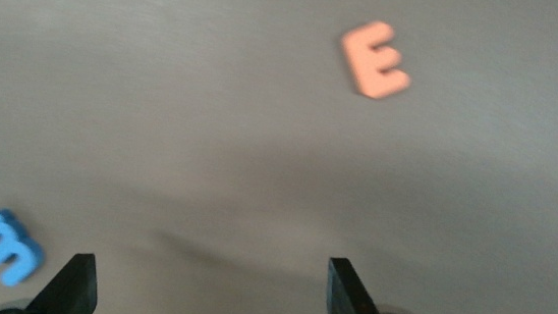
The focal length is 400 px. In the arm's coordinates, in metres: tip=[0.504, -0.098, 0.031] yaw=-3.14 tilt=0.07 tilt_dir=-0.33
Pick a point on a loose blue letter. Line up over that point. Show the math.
Loose blue letter: pixel (5, 244)
Going straight down, the gripper lands at: (222, 242)
Gap right in the image: about -0.114 m
Gap up in the image: about 0.000 m
Image right, in the arm's axes = (cos(yaw), sin(yaw)) = (cos(-3.14), sin(-3.14)) = (-1.000, -0.002)
Image up, in the arm's axes = (-sin(yaw), cos(yaw)) = (0.002, -1.000)
Move = gap right * image right + gap up * image up = -0.114 * (-1.000, -0.002) + 0.000 * (0.002, -1.000) = (0.114, 0.000) m
New position = tip + move = (0.504, -0.098) + (0.114, 0.000) = (0.618, -0.098) m
Distance to move = sqrt(0.114^2 + 0.000^2) = 0.114 m
Already lined up (within 0.02 m)? 0.114 >= 0.02, so no
